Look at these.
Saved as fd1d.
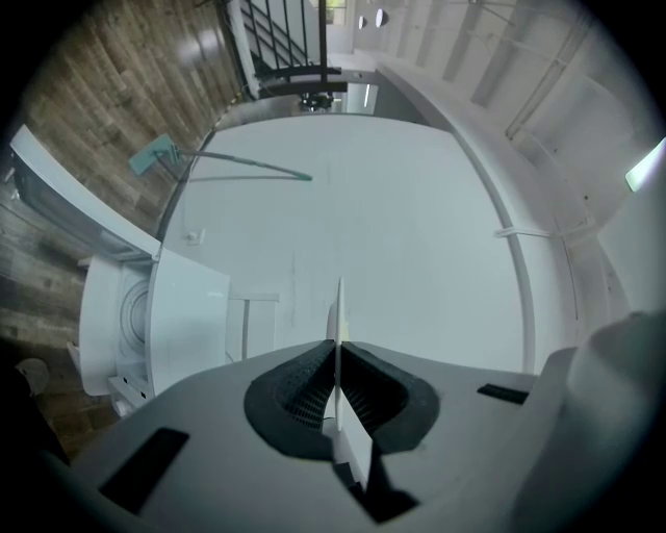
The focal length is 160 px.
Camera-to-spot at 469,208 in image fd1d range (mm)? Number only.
685
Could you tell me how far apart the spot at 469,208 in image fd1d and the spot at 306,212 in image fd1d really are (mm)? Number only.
882
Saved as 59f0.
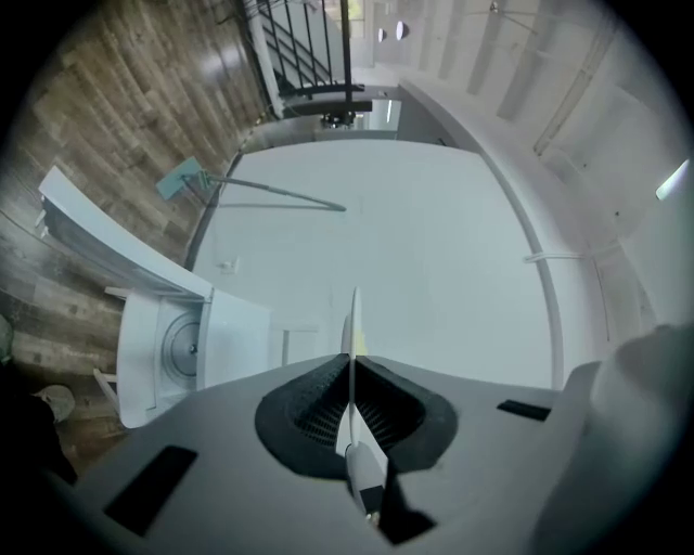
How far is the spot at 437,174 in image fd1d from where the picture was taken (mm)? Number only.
732
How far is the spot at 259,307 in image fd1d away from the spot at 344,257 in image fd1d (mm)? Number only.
373
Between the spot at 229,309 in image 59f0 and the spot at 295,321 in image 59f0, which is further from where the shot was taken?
spot at 295,321 in image 59f0
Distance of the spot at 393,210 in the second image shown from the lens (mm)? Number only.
771
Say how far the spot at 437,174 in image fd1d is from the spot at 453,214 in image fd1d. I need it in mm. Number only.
270
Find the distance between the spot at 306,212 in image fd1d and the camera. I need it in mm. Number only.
643
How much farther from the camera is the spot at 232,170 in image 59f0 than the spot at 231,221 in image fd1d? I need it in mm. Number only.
392
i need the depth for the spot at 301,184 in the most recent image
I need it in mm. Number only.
855
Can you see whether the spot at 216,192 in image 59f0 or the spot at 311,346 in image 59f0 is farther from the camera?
spot at 216,192 in image 59f0
